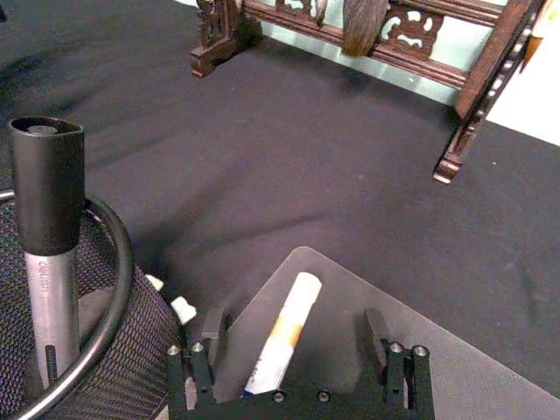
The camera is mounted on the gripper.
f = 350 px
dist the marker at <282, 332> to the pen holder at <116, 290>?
About 10.3 cm.

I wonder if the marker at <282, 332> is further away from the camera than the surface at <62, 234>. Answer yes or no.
Yes

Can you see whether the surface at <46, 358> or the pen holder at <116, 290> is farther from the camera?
The surface at <46, 358> is farther.

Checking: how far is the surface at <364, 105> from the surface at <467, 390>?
~24.1 cm

